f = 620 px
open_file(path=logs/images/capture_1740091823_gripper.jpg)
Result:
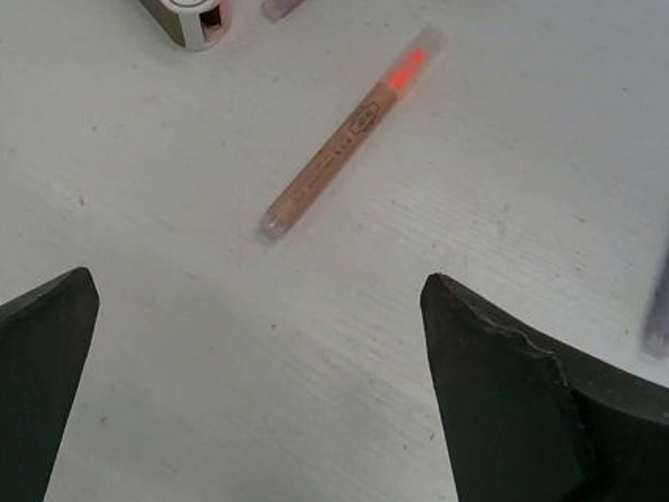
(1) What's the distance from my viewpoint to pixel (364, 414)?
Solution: 230 millimetres.
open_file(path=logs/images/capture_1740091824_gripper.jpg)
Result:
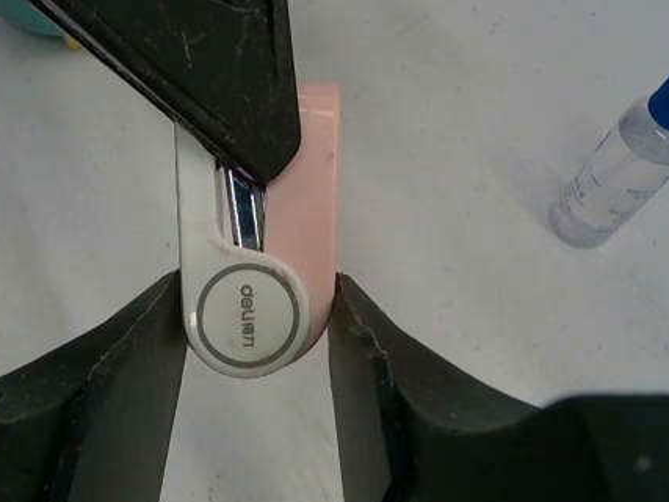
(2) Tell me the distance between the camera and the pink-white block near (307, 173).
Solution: 129 millimetres.
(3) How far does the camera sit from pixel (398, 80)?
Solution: 367 millimetres.
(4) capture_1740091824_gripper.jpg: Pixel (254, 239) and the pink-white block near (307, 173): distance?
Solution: 18 millimetres.
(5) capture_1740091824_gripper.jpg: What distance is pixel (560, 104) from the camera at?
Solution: 369 millimetres.
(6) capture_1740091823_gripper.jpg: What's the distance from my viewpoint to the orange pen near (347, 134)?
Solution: 252 millimetres.
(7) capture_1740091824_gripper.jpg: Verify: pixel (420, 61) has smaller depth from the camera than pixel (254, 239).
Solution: No.
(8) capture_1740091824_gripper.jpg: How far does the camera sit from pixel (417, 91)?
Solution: 364 millimetres.
